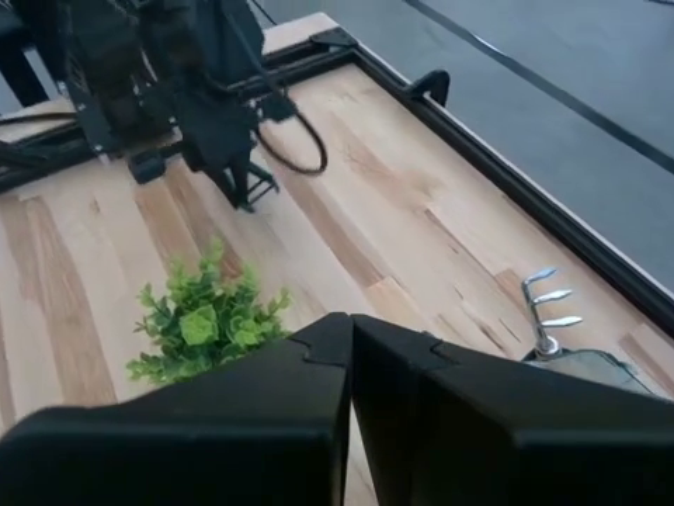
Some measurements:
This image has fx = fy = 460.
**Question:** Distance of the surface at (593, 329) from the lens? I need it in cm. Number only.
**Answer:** 46.6

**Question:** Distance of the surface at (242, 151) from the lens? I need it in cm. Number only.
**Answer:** 45.4

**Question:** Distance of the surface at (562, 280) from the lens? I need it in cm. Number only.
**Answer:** 50.1

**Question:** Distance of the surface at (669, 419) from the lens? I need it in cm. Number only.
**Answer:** 4.3

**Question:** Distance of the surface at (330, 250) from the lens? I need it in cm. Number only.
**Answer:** 52.3

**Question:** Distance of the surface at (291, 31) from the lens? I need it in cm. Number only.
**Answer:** 80.0

